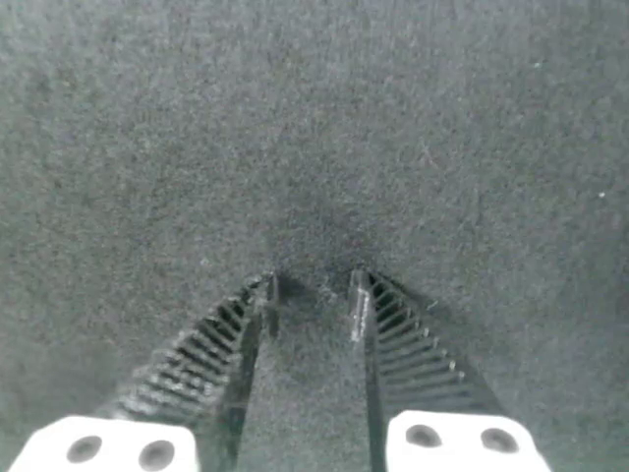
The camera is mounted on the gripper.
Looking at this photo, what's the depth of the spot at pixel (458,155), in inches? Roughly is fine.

5

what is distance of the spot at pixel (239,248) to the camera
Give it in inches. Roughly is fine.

5

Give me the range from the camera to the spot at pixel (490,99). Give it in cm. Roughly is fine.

11

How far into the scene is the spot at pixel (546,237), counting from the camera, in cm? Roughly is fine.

12

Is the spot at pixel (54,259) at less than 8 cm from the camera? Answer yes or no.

no

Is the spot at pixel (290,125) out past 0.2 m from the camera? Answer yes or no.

no

